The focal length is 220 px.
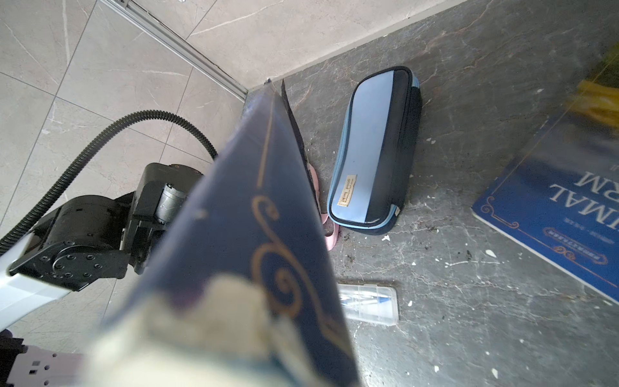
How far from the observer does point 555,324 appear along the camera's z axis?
19.3cm

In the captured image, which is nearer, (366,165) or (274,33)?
(366,165)

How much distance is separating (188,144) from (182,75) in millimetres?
208

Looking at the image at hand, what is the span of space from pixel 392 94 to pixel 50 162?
2.609ft

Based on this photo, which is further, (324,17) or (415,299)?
(324,17)

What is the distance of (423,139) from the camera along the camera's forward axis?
31.4 centimetres

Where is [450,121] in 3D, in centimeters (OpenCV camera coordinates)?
(20.8, -9.1, 29.5)

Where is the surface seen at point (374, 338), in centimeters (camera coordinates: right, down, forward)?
(10.1, 18.1, 28.8)

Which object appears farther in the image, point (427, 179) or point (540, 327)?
point (427, 179)

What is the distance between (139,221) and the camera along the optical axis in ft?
0.739

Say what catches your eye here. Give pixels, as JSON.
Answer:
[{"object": "clear pen box", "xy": [368, 303]}, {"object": "blue book", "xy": [261, 218]}]

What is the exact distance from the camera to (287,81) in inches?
24.59

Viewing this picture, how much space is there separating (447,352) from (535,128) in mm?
248

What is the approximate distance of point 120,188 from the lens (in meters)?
0.639

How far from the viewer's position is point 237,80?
799 millimetres

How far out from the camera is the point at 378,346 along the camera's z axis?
11.12 inches

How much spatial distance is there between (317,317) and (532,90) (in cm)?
34.4

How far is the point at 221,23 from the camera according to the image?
561 mm
